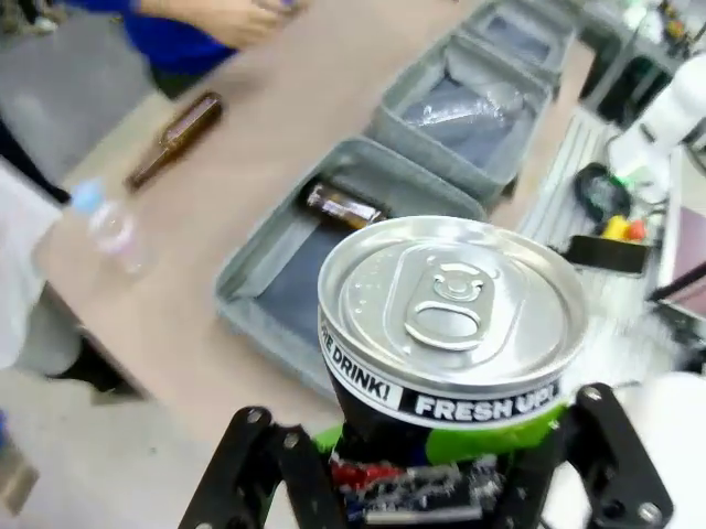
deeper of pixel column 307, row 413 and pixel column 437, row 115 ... pixel column 437, row 115
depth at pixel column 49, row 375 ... 68 centimeters
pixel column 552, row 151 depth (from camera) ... 66 centimeters
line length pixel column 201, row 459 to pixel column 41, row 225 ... 100 centimeters
